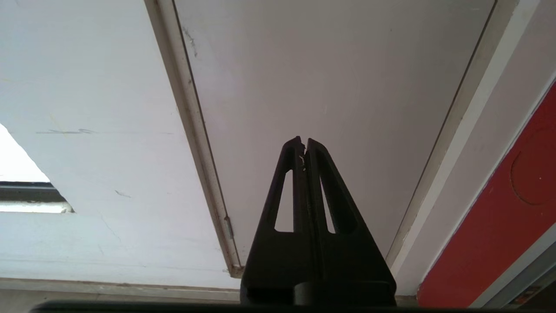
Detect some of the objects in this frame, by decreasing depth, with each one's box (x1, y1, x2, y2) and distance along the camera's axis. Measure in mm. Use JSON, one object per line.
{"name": "window", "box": [0, 124, 73, 213], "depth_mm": 884}
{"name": "red panel", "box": [417, 86, 556, 307], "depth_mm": 551}
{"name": "white door", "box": [176, 0, 493, 264], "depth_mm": 537}

